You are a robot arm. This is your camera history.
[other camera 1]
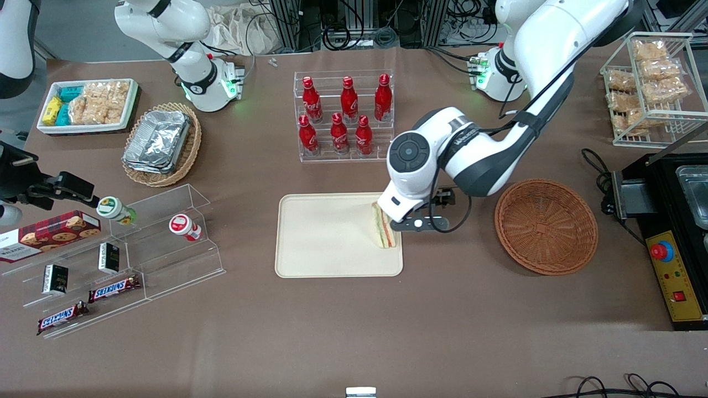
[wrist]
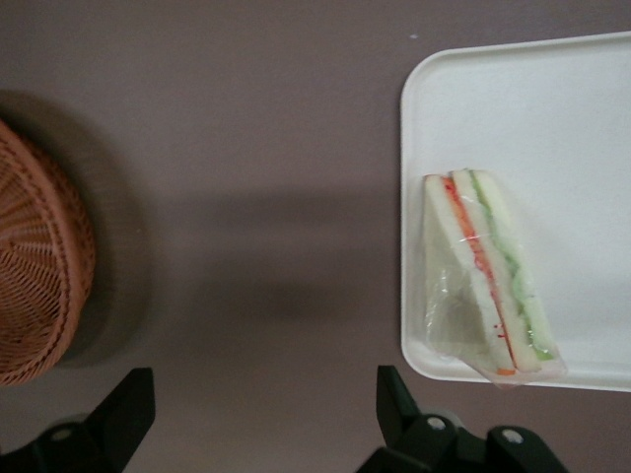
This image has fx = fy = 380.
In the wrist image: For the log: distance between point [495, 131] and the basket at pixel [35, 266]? 45 centimeters.
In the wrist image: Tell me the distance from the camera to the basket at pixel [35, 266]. 39 centimeters.
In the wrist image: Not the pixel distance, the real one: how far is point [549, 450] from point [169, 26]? 36 centimeters.
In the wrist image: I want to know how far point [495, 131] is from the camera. 28 centimeters.
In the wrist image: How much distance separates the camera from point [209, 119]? 33 centimeters.
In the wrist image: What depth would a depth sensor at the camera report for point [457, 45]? 27 centimeters.
